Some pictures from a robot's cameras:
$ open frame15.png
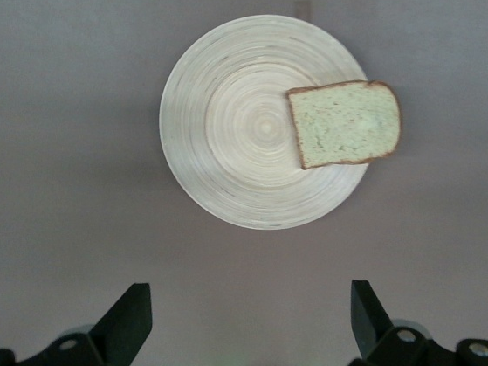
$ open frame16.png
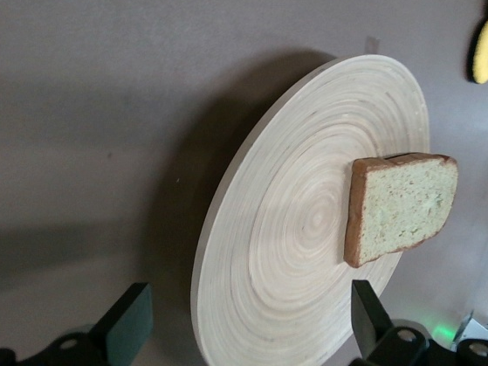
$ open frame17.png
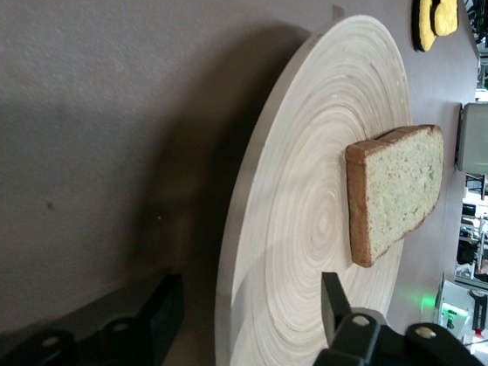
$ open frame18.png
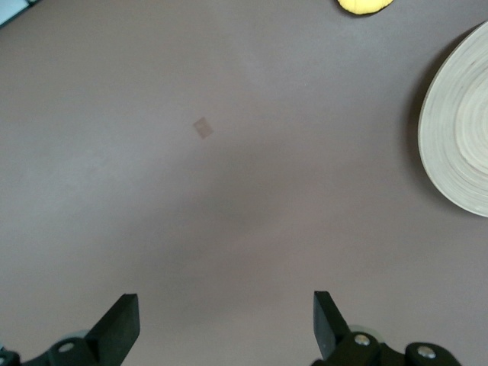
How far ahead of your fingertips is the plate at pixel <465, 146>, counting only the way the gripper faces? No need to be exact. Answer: 28 centimetres.
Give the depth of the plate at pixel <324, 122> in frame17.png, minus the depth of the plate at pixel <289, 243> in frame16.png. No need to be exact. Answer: -5 centimetres.
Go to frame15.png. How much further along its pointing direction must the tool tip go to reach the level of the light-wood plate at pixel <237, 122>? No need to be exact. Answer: 34 centimetres.
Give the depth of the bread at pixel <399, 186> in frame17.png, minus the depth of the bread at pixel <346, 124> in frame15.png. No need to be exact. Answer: -13 centimetres.
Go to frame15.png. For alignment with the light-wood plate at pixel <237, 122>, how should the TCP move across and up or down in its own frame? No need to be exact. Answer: 4 centimetres left, then 9 centimetres up.
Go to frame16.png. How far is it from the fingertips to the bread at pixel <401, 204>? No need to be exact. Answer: 24 centimetres.
